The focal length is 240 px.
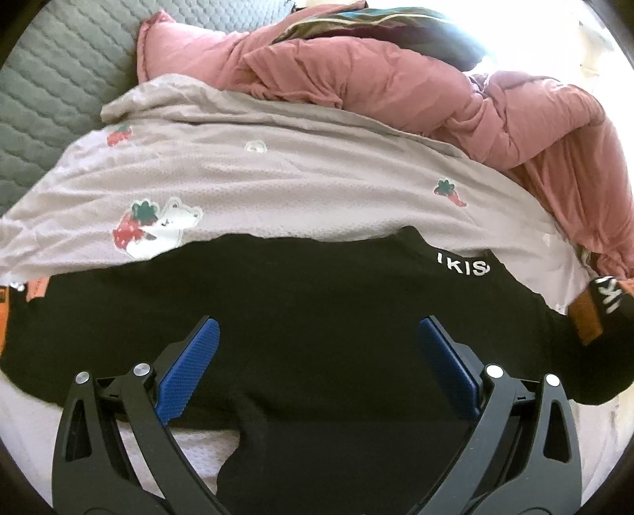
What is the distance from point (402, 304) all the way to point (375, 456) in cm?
12.8

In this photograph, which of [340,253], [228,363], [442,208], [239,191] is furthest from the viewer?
[442,208]

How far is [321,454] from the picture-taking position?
112mm

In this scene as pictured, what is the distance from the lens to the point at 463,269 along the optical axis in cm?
24.4

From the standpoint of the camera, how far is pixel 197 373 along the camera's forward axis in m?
0.09

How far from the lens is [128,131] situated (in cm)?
30.2

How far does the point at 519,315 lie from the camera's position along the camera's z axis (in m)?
0.22

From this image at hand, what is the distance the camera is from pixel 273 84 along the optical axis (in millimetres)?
350

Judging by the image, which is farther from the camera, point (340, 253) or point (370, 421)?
point (340, 253)

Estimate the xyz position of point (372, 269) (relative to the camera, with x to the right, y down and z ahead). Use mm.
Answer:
(50, 15, 218)

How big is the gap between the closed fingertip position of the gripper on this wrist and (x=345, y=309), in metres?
0.06

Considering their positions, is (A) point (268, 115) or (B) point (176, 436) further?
(A) point (268, 115)

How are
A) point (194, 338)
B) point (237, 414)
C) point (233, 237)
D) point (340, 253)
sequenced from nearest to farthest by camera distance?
point (194, 338)
point (237, 414)
point (233, 237)
point (340, 253)

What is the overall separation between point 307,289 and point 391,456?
143mm

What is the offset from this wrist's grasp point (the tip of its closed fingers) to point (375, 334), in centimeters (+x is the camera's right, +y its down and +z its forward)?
(4.5, 2.9, 4.8)

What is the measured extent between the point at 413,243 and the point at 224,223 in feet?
0.64

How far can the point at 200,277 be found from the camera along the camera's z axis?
0.566 ft

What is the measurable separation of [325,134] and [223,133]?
0.17 metres

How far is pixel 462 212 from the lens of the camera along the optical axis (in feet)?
1.03

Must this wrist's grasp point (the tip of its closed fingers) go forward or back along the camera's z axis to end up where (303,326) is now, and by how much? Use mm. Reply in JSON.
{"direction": "forward", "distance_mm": 40}

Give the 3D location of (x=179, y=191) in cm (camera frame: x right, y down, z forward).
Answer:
(-15.1, -6.7, 23.3)

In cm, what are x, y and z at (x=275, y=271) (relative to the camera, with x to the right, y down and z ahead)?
(-3.3, 1.4, 19.3)

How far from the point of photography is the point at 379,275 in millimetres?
216

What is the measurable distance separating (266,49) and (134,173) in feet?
1.03

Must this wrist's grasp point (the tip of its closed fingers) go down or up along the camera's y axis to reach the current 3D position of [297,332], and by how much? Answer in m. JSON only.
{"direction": "down", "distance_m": 0.022}

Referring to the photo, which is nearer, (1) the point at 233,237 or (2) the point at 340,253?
(1) the point at 233,237

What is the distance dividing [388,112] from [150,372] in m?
0.47
